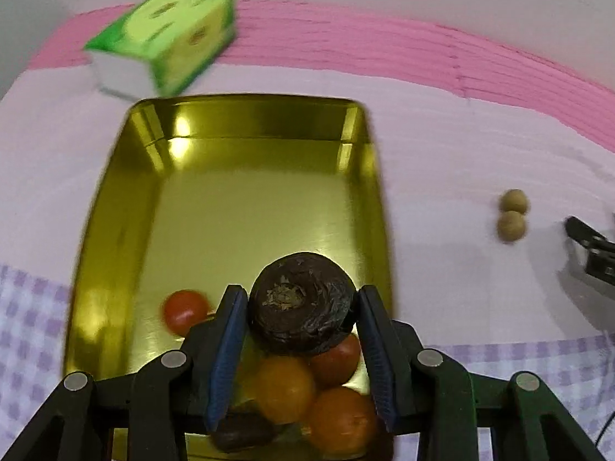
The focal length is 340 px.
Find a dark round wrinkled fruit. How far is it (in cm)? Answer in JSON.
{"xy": [302, 296], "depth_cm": 11.1}
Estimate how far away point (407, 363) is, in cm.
7.5
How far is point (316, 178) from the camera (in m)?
0.253
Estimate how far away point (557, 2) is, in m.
0.300
